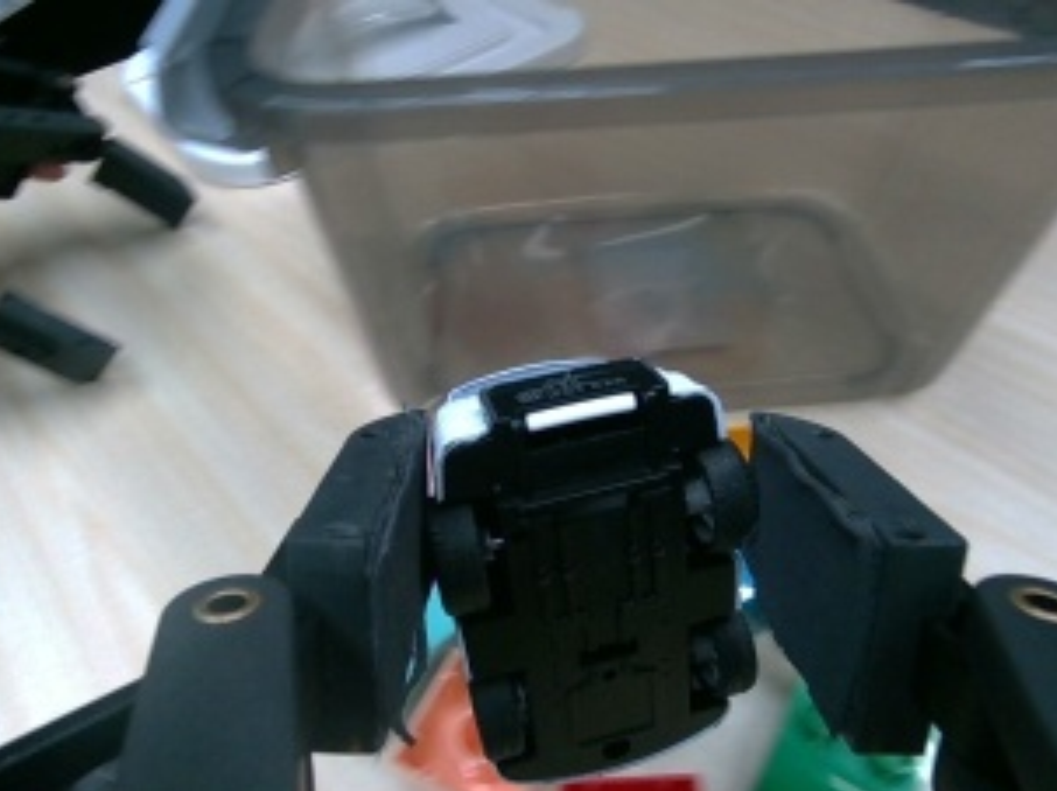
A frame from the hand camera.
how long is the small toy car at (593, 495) Roughly 2.2 inches at its longest.
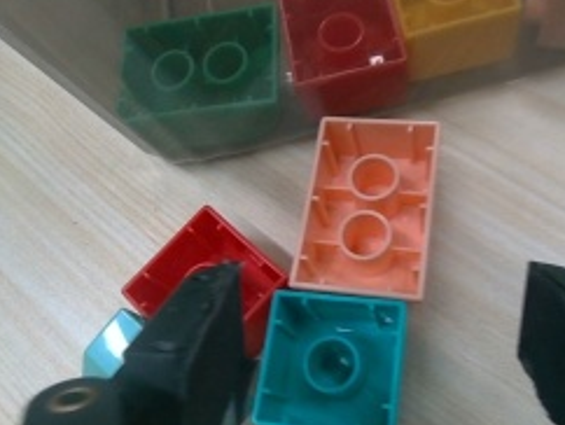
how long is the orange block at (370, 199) Roughly 1.8 inches at its longest.
